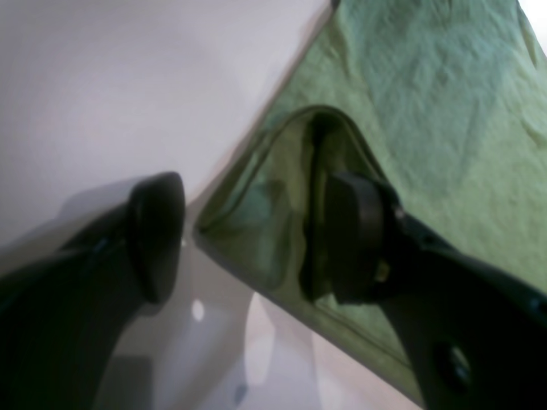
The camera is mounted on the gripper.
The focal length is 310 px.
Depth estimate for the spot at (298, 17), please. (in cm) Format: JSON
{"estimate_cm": 16.8}
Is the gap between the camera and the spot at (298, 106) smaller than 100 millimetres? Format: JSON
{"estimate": false}
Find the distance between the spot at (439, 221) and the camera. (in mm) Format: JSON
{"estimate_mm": 201}
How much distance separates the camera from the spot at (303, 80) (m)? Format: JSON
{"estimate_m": 0.163}
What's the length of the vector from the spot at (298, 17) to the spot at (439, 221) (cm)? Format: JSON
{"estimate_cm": 14.8}
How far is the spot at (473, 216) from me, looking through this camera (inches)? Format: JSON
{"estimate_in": 8.7}
